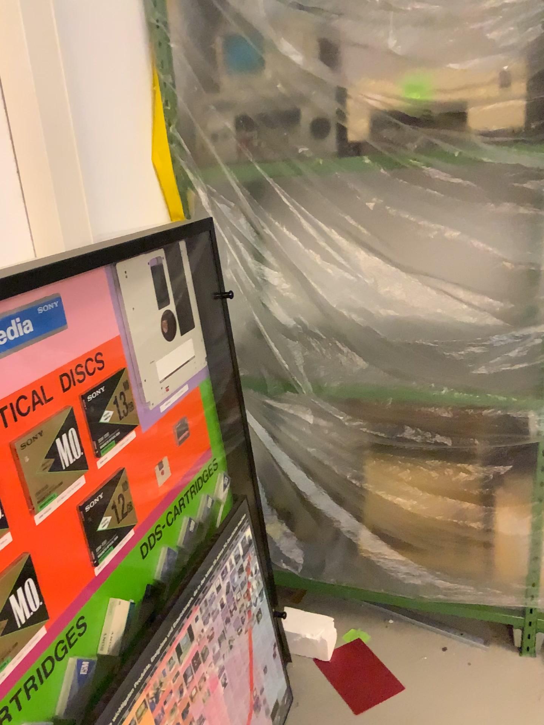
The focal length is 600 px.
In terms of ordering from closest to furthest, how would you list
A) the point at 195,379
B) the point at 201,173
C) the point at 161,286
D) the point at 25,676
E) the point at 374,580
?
the point at 25,676 → the point at 161,286 → the point at 195,379 → the point at 201,173 → the point at 374,580

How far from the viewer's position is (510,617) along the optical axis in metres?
1.92

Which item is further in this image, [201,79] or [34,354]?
[201,79]

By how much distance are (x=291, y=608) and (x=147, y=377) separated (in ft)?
3.83

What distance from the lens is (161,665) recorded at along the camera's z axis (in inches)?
48.1

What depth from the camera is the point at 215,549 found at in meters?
1.45

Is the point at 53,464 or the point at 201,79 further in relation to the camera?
the point at 201,79

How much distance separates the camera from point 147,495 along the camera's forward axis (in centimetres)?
139

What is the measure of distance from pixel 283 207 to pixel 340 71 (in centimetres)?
37

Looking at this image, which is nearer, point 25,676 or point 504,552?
point 25,676

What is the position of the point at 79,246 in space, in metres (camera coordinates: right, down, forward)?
(-0.37, -0.21, 1.18)

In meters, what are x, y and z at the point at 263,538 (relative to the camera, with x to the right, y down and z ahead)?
(-0.02, 0.56, 1.84)

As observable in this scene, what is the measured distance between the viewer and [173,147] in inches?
67.8

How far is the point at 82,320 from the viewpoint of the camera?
3.90 ft

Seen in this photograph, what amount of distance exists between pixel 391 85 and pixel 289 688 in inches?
69.0

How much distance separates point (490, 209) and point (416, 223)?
7.1 inches

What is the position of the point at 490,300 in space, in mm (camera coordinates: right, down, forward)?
(573, -142, 1570)

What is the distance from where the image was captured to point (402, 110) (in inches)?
62.1

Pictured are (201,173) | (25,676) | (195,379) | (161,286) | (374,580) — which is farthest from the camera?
(374,580)

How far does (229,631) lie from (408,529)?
0.64m

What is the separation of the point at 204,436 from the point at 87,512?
542 millimetres

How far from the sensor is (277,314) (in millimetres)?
1826

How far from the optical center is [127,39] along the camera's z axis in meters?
1.55
